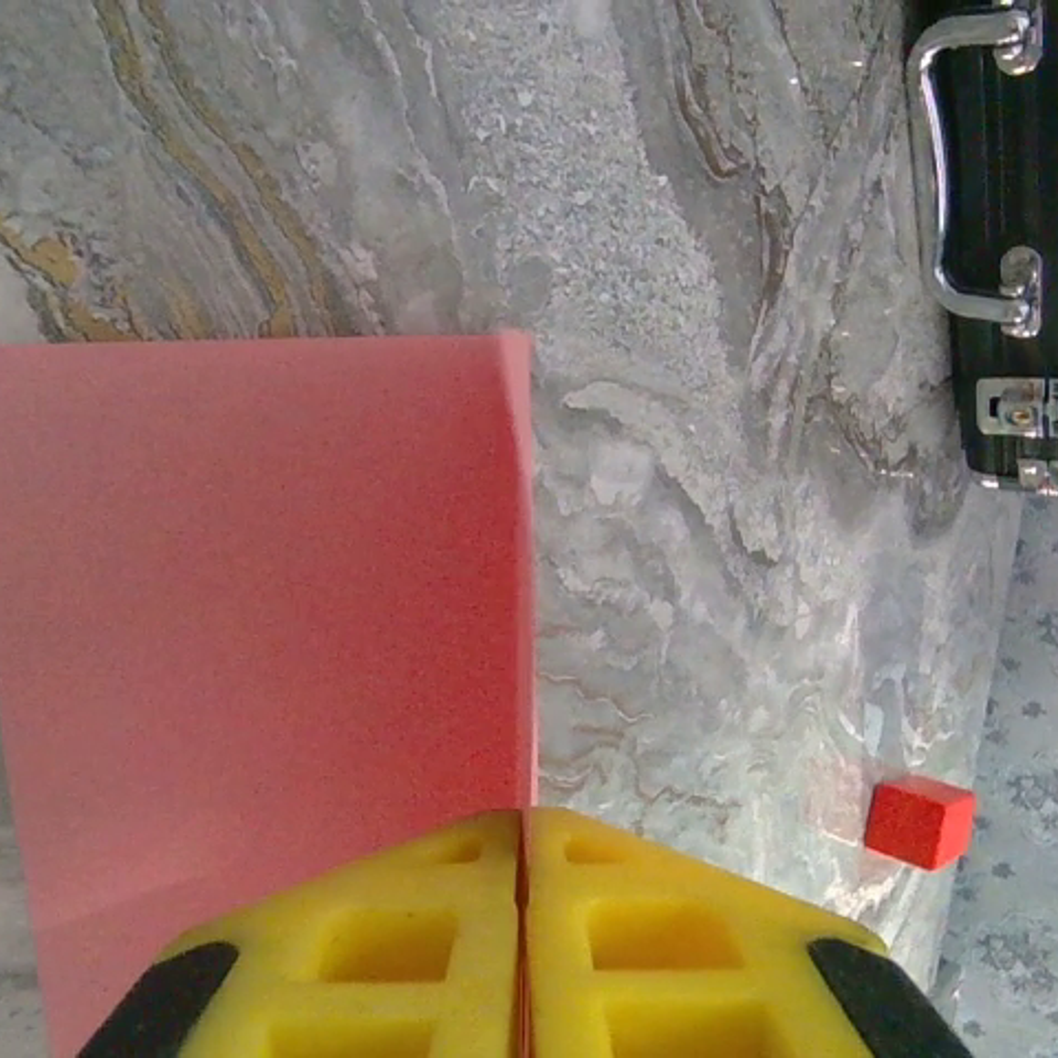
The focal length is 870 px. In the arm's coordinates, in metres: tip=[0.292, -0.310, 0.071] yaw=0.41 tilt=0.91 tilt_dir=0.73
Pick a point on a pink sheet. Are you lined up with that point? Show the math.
Pink sheet: pixel (254, 549)
Where the gripper would land if it went straight down: (266, 740)
Offset right in the image ≈ 0.000 m
Offset up in the image ≈ 0.028 m
Image right, in the arm's axes = (cos(yaw), sin(yaw)) = (cos(0.41), sin(0.41)) = (0.917, 0.399)
Image up, in the arm's axes = (-sin(yaw), cos(yaw)) = (-0.399, 0.917)
Move = offset right · image right + offset up · image up = 0.000 · (0.917, 0.399) + 0.028 · (-0.399, 0.917) = (-0.011, 0.026) m
Target = tip + move = (0.292, -0.310) + (-0.011, 0.026) = (0.281, -0.284) m
Distance to move = √((-0.011)² + 0.026²) = 0.028 m
Lined up (within 0.02 m)? 0.028 ≥ 0.02, so no
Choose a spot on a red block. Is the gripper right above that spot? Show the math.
Red block: pixel (920, 816)
Where the gripper would land if it went straight down: (266, 740)
Offset right in the image ≈ 0.305 m
Offset up in the image ≈ -0.140 m
Image right, in the arm's axes = (cos(yaw), sin(yaw)) = (cos(0.41), sin(0.41)) = (0.917, 0.399)
Image up, in the arm's axes = (-sin(yaw), cos(yaw)) = (-0.399, 0.917)
Move = offset right · image right + offset up · image up = 0.305 · (0.917, 0.399) + (-0.140) · (-0.399, 0.917) = (0.336, -0.007) m
Target = tip + move = (0.292, -0.310) + (0.336, -0.007) = (0.628, -0.317) m
Distance to move = √(0.336² + (-0.007)²) = 0.336 m
Lined up (within 0.02 m)? 0.336 ≥ 0.02, so no
